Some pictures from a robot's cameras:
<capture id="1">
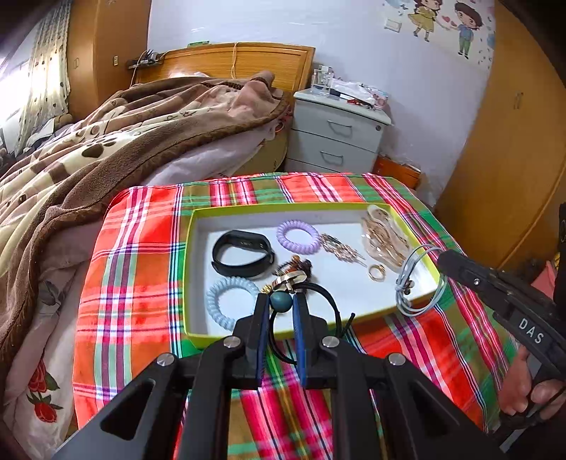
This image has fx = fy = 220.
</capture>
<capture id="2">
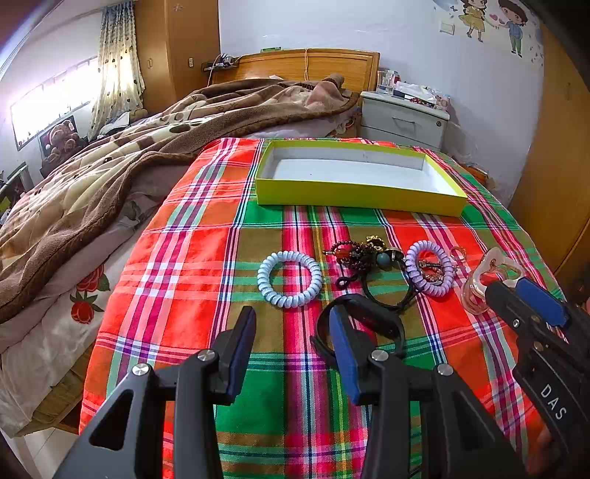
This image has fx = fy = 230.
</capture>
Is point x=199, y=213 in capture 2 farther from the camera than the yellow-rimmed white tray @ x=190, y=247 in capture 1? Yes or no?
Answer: Yes.
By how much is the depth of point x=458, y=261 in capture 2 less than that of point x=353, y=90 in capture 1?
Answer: 58.9 centimeters.
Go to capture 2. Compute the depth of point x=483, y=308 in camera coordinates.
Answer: 14.7 centimeters.
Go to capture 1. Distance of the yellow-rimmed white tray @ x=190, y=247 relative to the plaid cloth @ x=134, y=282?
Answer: 7.6 centimeters.
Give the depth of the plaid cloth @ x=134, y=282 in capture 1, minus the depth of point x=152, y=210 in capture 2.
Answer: -24.2 centimeters.
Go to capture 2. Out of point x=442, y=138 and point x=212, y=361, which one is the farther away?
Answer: Point x=442, y=138.
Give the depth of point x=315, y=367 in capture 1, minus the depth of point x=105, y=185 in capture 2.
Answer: -36.0 centimeters.
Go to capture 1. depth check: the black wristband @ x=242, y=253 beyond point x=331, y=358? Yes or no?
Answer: Yes.
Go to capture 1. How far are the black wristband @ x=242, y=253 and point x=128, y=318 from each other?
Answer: 14.3 centimeters.
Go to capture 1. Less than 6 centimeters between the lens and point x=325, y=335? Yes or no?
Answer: No.
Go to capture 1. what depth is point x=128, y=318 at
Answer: 16.4 centimeters.
